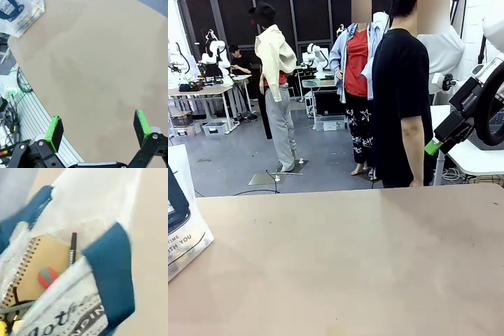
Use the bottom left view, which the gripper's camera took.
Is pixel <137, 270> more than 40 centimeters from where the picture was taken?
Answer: yes
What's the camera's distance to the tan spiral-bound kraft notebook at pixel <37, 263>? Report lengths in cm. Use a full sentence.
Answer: The camera sees the tan spiral-bound kraft notebook at pixel <37, 263> at a depth of 48.5 centimeters.
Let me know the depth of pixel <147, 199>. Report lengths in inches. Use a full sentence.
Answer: The camera is separated from pixel <147, 199> by 22.8 inches.
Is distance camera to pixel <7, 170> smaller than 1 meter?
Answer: no
